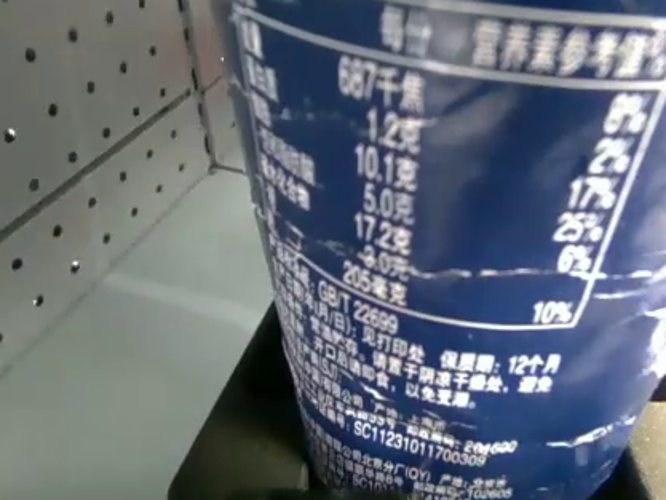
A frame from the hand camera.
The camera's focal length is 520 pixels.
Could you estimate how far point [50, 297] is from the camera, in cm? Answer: approximately 26.8 cm
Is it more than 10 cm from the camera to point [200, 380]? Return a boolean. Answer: true
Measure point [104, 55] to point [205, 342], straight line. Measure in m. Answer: approximately 0.131 m
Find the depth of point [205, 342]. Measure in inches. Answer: approximately 10.3 in
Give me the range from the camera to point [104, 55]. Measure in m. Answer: approximately 0.232 m
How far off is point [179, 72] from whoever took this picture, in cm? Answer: approximately 27.7 cm
